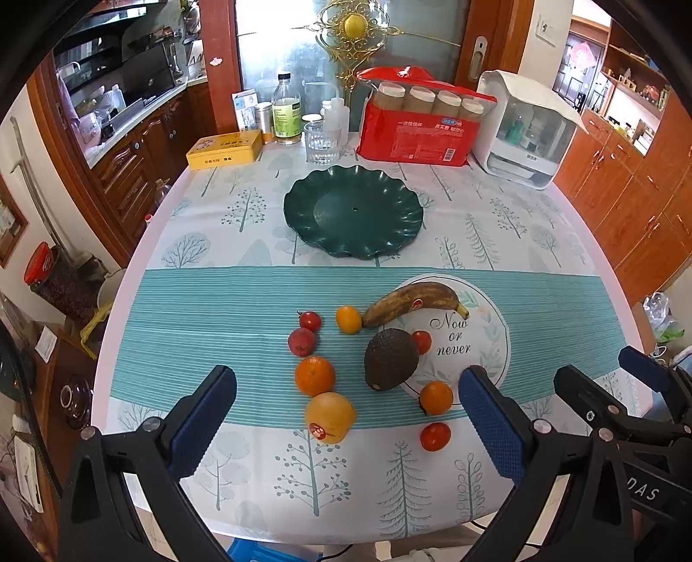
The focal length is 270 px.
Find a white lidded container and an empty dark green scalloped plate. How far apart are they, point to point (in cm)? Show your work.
White lidded container: pixel (527, 129), depth ≈ 46.4 cm
Empty dark green scalloped plate: pixel (354, 212), depth ≈ 45.4 cm
Difference in the image plane ≈ 53.1 cm
Depth difference = 46.4 - 45.4 = 1.0 cm
Straight-line distance = √(difference in the image plane² + depth difference²) = √(53.1² + 1.0²) = 53.1 cm
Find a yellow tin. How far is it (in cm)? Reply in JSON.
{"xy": [225, 149], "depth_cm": 51.4}
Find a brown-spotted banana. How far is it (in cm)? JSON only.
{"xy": [412, 301], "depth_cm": 33.6}
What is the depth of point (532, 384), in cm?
30.4
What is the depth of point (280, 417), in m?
0.277
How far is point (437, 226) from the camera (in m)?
0.459
